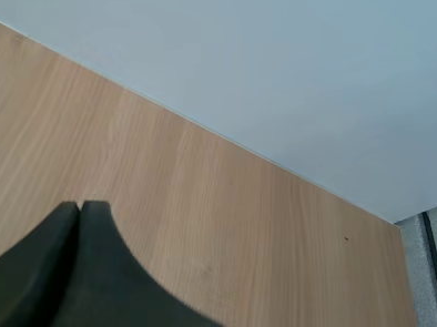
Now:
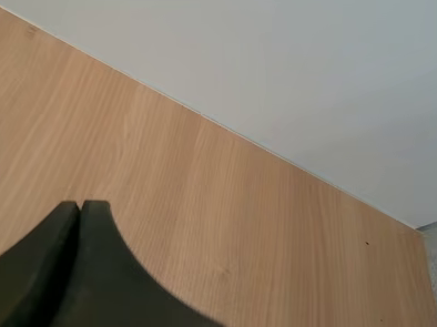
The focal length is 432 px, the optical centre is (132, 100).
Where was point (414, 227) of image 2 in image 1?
[391, 222]
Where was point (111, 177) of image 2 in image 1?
[96, 181]
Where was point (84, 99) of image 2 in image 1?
[70, 104]
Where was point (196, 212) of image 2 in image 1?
[180, 212]
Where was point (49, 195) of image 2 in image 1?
[36, 199]
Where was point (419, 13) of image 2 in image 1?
[387, 20]
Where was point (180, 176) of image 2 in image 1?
[164, 178]
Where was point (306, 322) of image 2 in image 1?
[286, 315]
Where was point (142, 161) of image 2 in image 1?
[127, 164]
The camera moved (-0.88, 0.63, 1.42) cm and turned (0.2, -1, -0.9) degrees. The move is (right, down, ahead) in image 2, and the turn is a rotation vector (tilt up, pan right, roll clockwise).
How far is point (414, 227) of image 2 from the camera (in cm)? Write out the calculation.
Same point in image 1: (391, 222)
Lens distortion: small
With the camera's turn undone = (391, 222) rotated by (-0.2, 1, 0.9) degrees = (400, 229)
Parallax in x = 400 - 414 = -14 px
Pixels from centre = 400 - 132 = 268 px
Depth = (focal length * move right - pixels from centre * move ahead) / parallax = (432 * (-0.88) - 268 * 1.42) / (-14) = (-380.16 - 380.56) / (-14) = -760.72 / (-14) = 54.3 cm
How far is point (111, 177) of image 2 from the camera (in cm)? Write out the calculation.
Same point in image 1: (96, 181)
Lens distortion: small
With the camera's turn undone = (96, 181) rotated by (-0.2, 1, 0.9) degrees = (102, 182)
Parallax in x = 102 - 111 = -9 px, too small to triangulate
Estimated depth ≈ 40.8 cm
